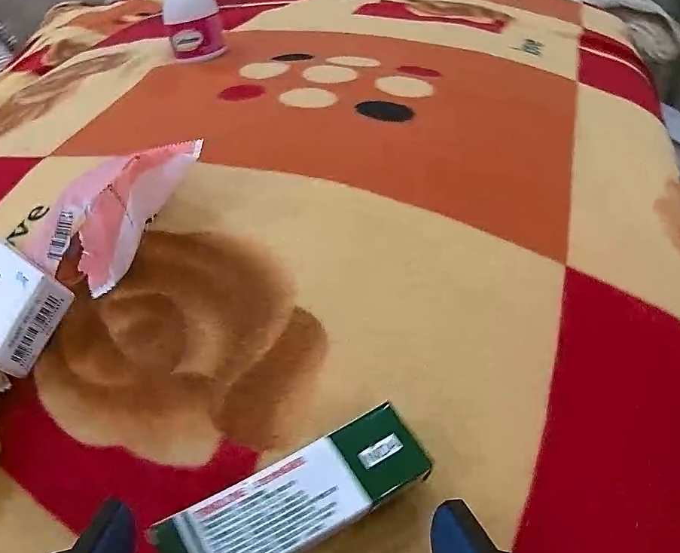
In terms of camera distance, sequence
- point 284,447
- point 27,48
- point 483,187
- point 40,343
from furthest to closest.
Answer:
1. point 27,48
2. point 483,187
3. point 40,343
4. point 284,447

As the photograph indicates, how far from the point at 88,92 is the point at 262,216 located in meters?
0.29

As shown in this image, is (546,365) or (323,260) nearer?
(546,365)

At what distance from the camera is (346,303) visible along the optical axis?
0.563 feet

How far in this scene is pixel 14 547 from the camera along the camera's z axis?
10.6cm

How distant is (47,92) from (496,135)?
43.0 cm

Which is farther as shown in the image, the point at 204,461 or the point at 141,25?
the point at 141,25

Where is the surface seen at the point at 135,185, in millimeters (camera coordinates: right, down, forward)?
(-84, -42, 183)

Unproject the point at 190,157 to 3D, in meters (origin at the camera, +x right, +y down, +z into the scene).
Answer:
(-0.066, -0.057, 0.202)

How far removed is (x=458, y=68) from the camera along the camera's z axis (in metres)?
0.34

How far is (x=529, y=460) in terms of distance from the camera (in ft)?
0.42

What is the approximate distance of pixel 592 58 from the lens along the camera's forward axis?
399 millimetres

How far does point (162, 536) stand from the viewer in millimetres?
96

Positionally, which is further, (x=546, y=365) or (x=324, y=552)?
(x=546, y=365)

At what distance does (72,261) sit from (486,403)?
6.84 inches

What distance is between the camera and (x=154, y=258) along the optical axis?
0.19 m

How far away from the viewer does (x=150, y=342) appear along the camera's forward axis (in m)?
0.16

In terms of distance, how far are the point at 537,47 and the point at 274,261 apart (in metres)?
0.39

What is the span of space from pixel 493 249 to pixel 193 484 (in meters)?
0.15

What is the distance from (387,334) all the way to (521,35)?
0.43m

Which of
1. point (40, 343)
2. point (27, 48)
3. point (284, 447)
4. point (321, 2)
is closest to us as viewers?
point (284, 447)

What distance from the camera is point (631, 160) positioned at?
25.4 centimetres

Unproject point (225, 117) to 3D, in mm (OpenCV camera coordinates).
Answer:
(-69, -106, 284)
